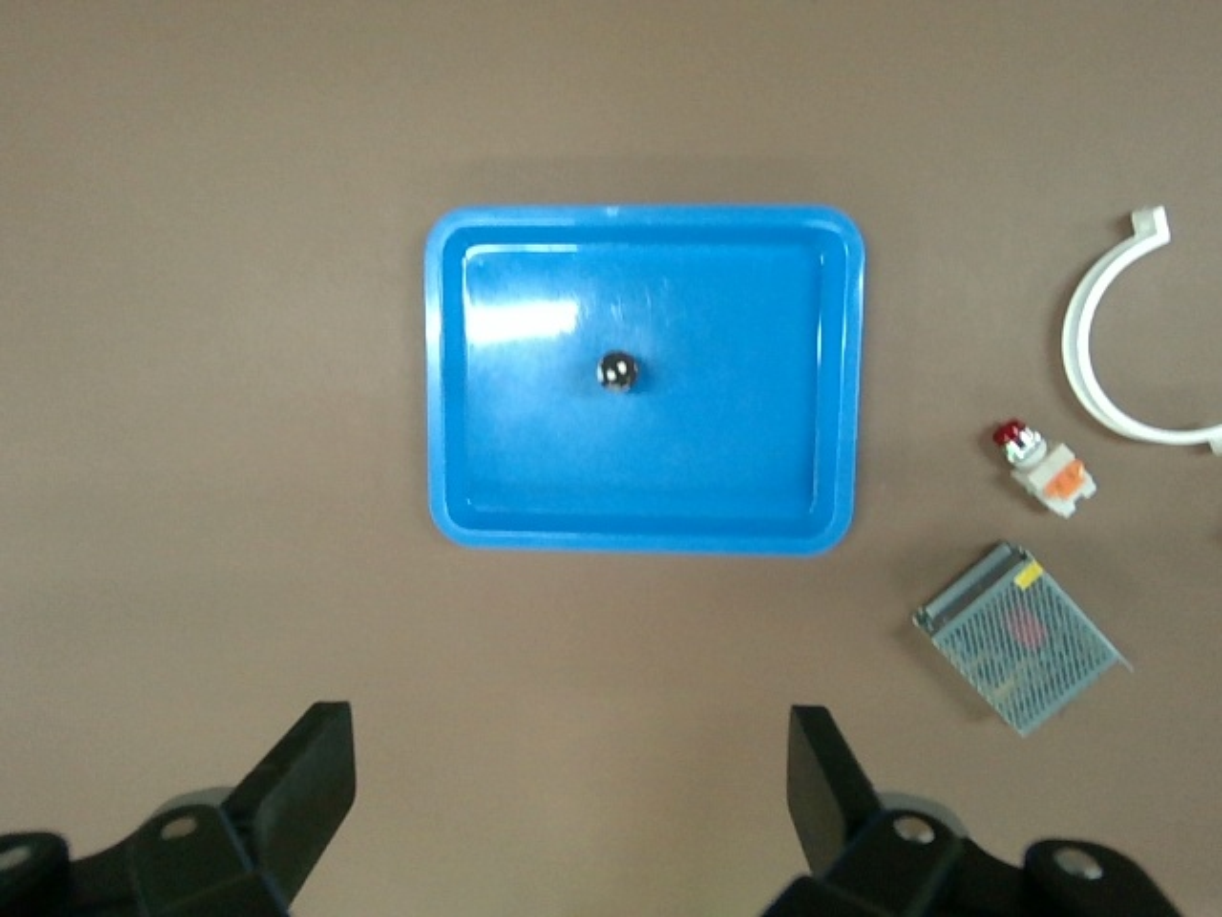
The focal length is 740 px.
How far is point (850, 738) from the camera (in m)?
0.630
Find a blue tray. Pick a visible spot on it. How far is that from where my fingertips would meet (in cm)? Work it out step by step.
Where the fingertips would meet: at (570, 746), depth ≈ 16.4 cm
Blue tray: at (728, 449), depth ≈ 60.2 cm
Ahead = object depth - fingertip depth = 60.2 - 16.4 = 43.8 cm
Right of the fingertips ≈ 10.1 cm
Down from the fingertips ≈ -7.6 cm
Straight-line distance = √(ahead² + right² + down²) = √(43.8² + 10.1² + (-7.6)²) = 45.6 cm
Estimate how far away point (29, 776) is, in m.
0.676
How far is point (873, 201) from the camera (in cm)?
57.2
